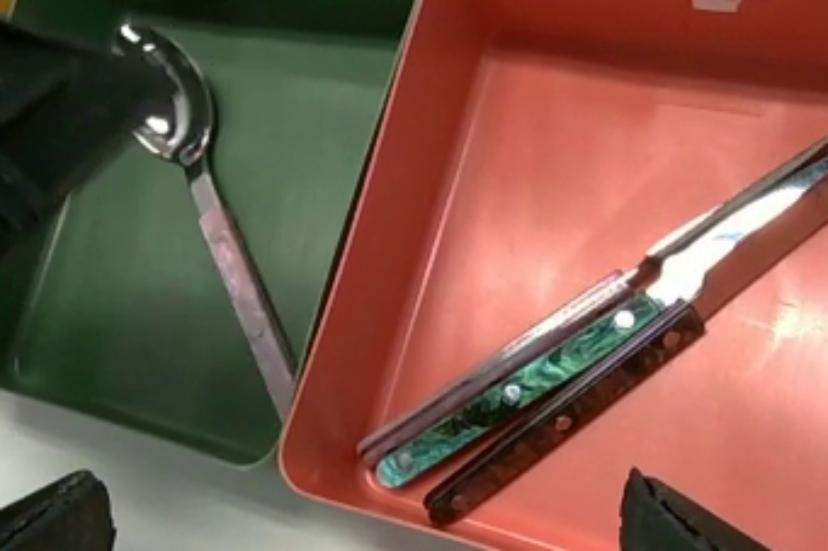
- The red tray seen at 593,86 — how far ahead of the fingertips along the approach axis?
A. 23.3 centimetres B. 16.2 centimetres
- A. 23.3 centimetres
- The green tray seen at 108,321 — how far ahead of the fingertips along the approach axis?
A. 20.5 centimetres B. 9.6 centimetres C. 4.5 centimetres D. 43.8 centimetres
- A. 20.5 centimetres
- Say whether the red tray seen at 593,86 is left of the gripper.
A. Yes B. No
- B. No
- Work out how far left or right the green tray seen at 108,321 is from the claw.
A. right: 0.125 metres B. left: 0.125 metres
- B. left: 0.125 metres
